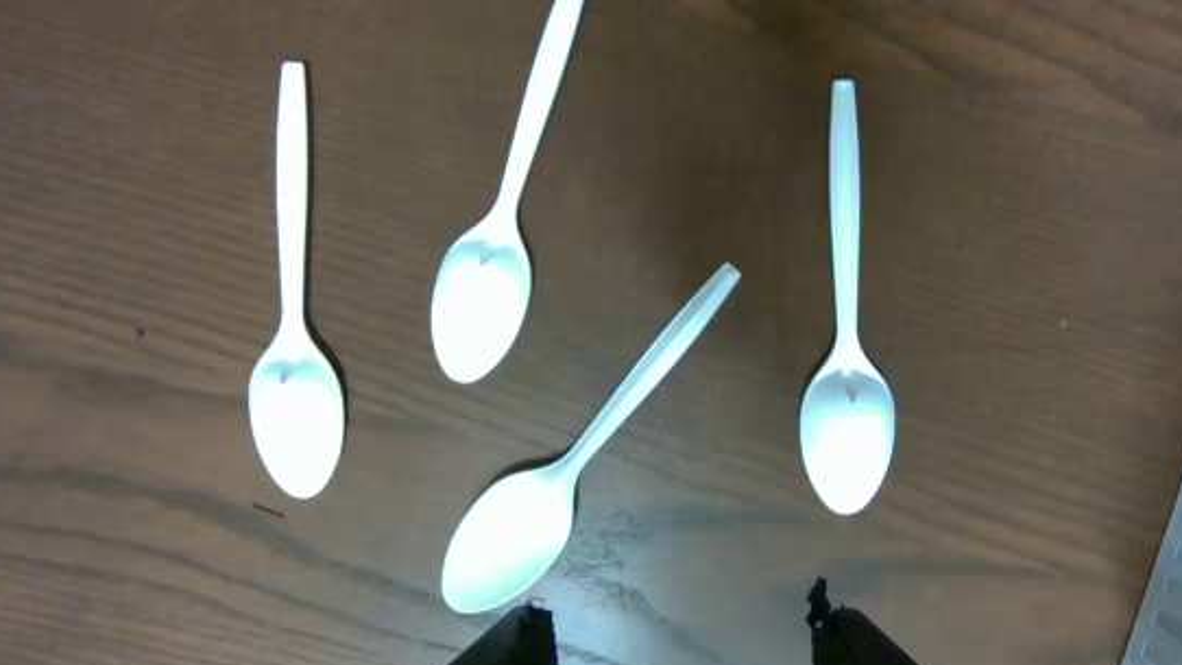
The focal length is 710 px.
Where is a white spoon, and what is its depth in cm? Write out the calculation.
Position in the image: (849, 402)
Endpoints: (848, 81), (848, 513)
Size in pixels = 513 - 81 = 432 px
Physical size: about 17.0 cm
Distance = focal length * physical size / size in pixels = 710 * 17.0 / 432 = 27.9 cm
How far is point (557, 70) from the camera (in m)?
0.274
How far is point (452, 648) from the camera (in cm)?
28.7
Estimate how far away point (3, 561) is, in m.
0.283
